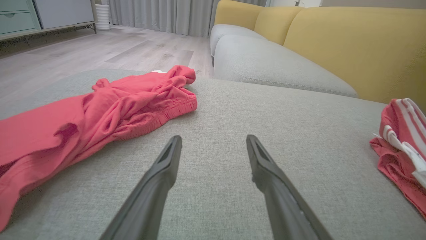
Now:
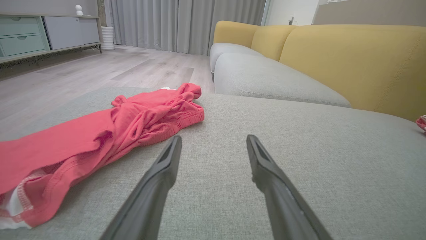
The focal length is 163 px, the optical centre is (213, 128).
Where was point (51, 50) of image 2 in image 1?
[42, 29]
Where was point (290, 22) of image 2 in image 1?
[297, 4]
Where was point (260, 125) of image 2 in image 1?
[261, 116]
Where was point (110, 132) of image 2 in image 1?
[74, 125]
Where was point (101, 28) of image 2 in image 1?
[95, 6]
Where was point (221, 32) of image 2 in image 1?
[223, 12]
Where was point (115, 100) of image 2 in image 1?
[97, 84]
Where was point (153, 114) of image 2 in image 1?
[133, 102]
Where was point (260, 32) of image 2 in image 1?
[264, 13]
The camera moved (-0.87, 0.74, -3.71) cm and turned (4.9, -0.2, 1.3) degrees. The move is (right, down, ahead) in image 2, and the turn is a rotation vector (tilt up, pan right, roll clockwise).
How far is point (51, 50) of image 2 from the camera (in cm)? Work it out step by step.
Match in image 1: (42, 29)
Lens distortion: too large to triangulate
Depth by eye ≈ 160.1 cm
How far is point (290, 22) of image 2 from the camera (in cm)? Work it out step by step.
Match in image 1: (297, 4)
Lens distortion: too large to triangulate
Depth by eye ≈ 203.4 cm
